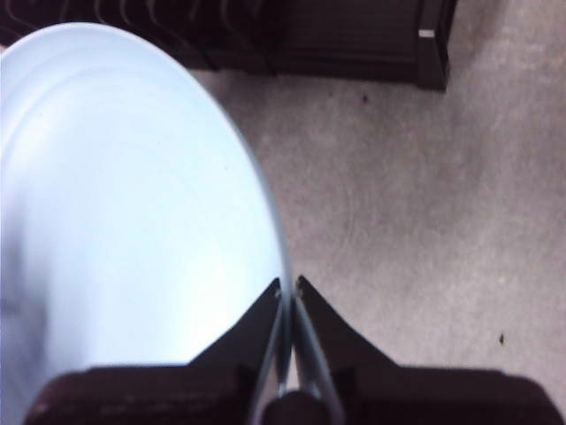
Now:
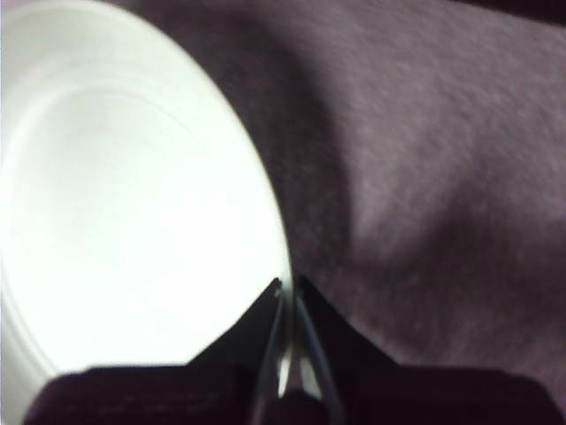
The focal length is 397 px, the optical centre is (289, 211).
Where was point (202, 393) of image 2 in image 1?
on the gripper
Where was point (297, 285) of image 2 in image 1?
on the gripper
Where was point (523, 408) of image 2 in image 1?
on the gripper
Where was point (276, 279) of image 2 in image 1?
on the gripper
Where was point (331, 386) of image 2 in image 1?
on the gripper
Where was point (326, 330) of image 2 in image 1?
on the gripper
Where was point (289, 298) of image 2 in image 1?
on the gripper
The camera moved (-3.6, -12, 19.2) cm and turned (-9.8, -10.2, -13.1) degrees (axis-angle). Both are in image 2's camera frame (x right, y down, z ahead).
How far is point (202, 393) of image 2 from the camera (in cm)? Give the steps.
In image 1: it moves with the camera, so can't triangulate
Estimated depth ≈ 5.3 cm
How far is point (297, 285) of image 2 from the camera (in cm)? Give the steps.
In image 1: it moves with the camera, so can't triangulate
Estimated depth ≈ 12.2 cm
